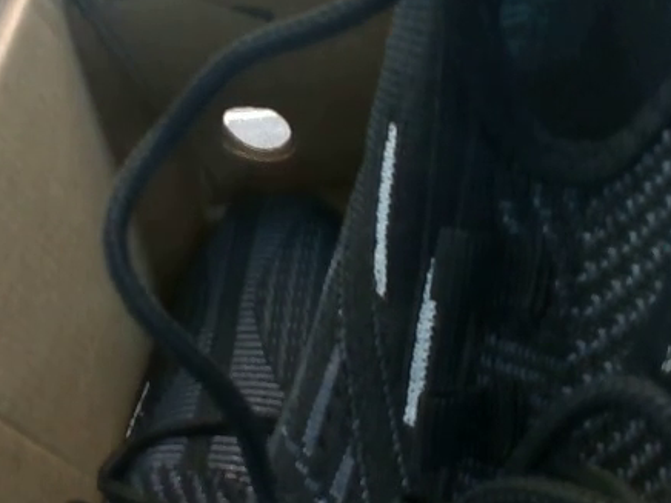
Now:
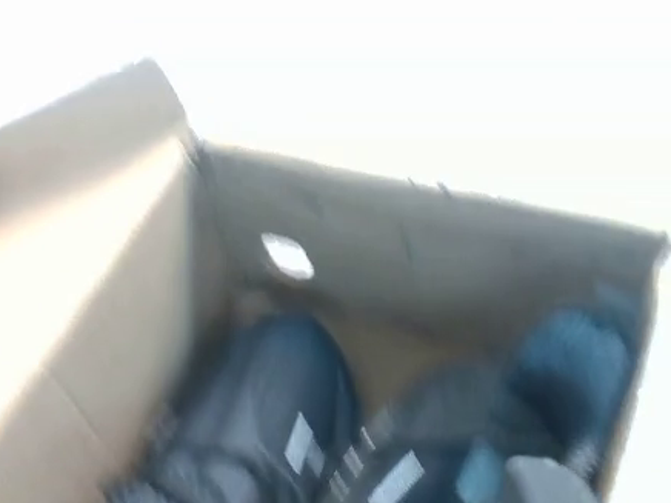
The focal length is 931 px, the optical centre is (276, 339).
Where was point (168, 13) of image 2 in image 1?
out of view
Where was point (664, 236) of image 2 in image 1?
out of view
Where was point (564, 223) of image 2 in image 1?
out of view
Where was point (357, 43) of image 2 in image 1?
out of view
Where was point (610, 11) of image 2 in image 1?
out of view
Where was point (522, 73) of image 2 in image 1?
out of view
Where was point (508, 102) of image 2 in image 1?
out of view
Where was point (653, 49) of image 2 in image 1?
out of view
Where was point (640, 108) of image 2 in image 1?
out of view
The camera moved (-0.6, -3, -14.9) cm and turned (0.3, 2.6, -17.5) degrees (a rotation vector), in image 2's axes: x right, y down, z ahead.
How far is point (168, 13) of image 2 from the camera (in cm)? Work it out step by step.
In image 1: out of view, so can't triangulate
Depth ≈ 65.8 cm
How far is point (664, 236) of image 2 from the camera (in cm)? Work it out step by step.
In image 1: out of view, so can't triangulate
Depth ≈ 34.5 cm
